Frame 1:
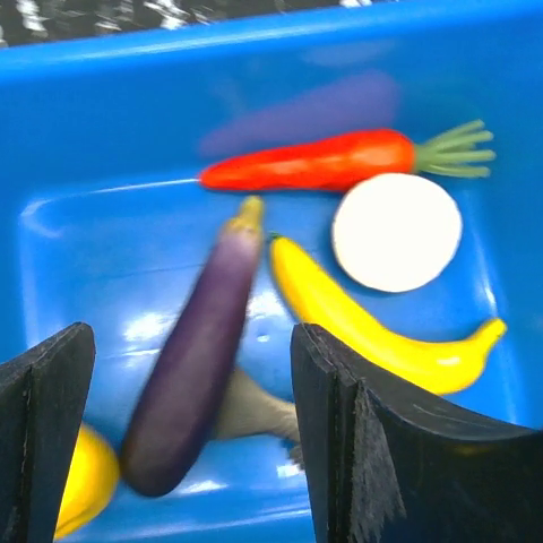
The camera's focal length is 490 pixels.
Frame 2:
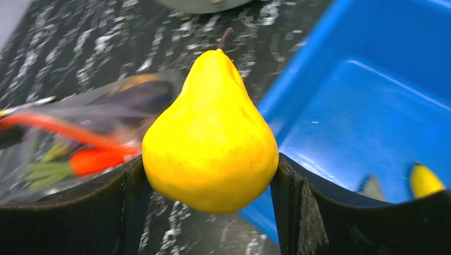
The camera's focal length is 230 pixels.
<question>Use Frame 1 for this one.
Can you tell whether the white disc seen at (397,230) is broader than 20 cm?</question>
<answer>No</answer>
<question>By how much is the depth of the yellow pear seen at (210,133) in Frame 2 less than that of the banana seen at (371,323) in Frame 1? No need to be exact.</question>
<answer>20 cm</answer>
